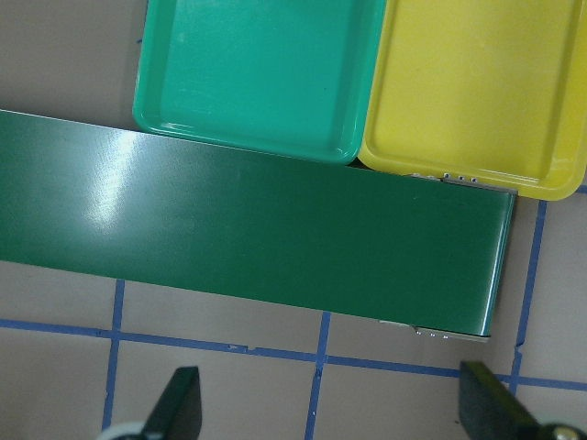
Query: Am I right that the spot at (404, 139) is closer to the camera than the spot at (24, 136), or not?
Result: No.
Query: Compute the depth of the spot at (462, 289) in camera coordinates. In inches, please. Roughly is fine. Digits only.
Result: 17
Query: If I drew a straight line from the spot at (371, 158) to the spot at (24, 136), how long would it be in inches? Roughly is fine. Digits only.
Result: 14
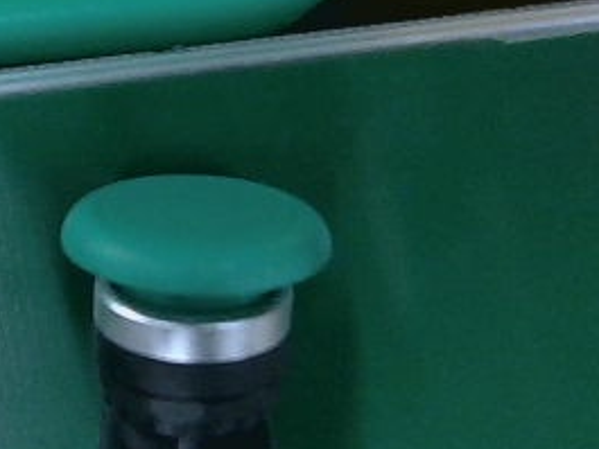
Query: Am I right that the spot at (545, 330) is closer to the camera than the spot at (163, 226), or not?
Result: No.
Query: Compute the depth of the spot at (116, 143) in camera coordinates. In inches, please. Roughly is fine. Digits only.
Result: 7
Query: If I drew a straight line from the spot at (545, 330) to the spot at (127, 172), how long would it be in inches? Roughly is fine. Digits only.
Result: 3
